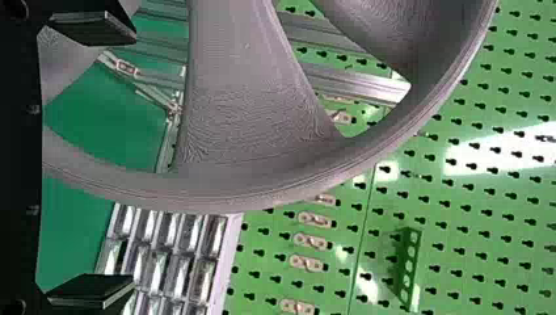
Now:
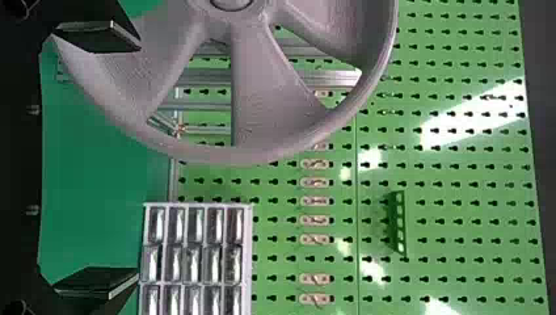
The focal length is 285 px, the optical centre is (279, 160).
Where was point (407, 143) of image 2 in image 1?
[435, 175]
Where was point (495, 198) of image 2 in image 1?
[528, 260]
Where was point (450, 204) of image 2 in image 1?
[473, 255]
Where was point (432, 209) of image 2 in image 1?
[450, 257]
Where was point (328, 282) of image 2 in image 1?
[312, 314]
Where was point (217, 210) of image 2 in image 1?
[196, 215]
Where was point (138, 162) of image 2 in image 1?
[117, 140]
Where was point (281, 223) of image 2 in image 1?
[272, 237]
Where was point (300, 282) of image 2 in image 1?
[280, 309]
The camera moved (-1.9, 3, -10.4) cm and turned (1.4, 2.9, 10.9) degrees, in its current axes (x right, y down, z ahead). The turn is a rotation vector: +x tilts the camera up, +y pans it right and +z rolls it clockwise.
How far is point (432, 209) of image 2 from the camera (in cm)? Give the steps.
In image 1: (450, 257)
Lens distortion: small
With the camera's turn undone = (450, 257) rotated by (-1.4, -2.9, -10.9) degrees = (447, 230)
Disparity in y = 230 - 209 = 21 px
Pixels from centre = 230 - 160 = 70 px
Depth = (focal length * move down - pixels from centre * move ahead) / disparity = (285 * 3 - 70 * (-10.4)) / 21 = (855 - (-728)) / 21 = 1583 / 21 = 75.4 cm
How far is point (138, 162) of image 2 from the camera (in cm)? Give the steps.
In image 1: (117, 140)
Lens distortion: small
With the camera's turn undone = (117, 140) rotated by (-1.4, -2.9, -10.9) degrees = (97, 180)
Disparity in x = 97 - 138 = -41 px
Pixels from centre = 97 - 279 = -182 px
Depth = (focal length * move right - pixels from centre * move ahead) / disparity = (285 * (-1.9) - (-182) * (-10.4)) / (-41) = (-541.5 - 1892.8) / (-41) = -2434.3 / (-41) = 59.4 cm
